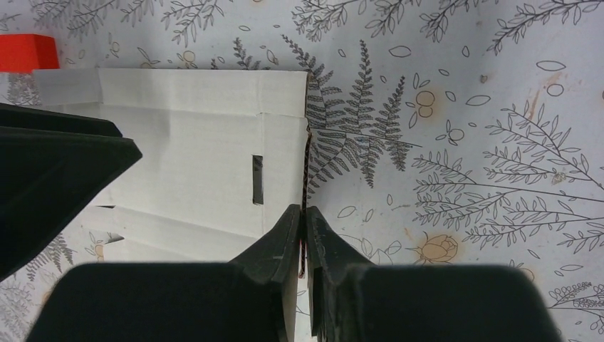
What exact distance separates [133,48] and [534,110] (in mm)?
231

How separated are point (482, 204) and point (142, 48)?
0.729ft

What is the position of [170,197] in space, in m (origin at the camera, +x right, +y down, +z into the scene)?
(-0.092, 0.016, 0.211)

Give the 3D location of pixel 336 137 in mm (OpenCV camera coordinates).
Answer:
(18, -21, 174)

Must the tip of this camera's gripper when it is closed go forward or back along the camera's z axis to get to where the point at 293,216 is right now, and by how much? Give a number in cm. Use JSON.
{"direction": "back", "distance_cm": 2.7}

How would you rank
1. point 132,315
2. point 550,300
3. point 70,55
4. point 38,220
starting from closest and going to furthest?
point 132,315 → point 38,220 → point 550,300 → point 70,55

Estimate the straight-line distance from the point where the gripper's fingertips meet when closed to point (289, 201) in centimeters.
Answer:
3.5

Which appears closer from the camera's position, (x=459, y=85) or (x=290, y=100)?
(x=459, y=85)

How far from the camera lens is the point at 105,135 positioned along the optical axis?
0.572ft

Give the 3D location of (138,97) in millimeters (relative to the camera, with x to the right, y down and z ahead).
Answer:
(-109, -50, 200)

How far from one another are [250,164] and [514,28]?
0.150 meters

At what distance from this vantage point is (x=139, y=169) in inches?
8.34

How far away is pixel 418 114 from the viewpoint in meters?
0.159

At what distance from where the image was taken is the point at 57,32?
21.0 cm

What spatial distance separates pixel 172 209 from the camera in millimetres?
213

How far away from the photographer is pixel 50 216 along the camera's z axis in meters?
0.141

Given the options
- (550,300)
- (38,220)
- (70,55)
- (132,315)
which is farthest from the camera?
(70,55)

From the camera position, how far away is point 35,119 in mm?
149

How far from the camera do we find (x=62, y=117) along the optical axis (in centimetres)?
15.7

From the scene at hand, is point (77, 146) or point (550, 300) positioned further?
point (550, 300)

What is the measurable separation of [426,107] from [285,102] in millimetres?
74

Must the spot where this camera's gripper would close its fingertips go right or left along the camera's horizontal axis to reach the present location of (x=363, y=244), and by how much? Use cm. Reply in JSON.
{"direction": "right", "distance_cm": 3.6}

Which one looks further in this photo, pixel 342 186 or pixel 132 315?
pixel 342 186

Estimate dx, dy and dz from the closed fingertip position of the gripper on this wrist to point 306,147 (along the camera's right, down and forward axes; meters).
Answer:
(0.002, -0.034, 0.031)

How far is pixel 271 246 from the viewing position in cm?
9.1

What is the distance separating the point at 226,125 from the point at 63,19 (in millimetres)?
141

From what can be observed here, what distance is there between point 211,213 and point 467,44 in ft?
0.573
